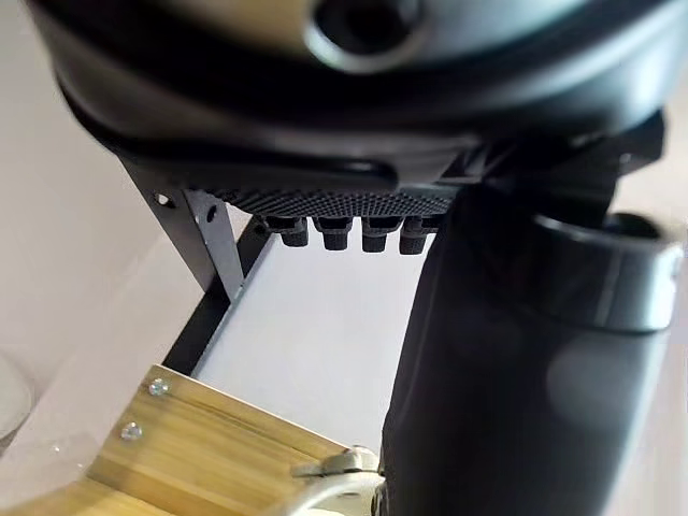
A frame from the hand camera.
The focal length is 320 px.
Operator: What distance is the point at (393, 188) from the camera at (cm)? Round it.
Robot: Roughly 6 cm.
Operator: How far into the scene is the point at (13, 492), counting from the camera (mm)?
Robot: The depth is 191 mm.
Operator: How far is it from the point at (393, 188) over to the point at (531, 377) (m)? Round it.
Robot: Just about 0.04 m.
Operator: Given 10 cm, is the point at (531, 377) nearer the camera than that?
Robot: yes
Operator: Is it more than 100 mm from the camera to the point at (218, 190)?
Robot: no
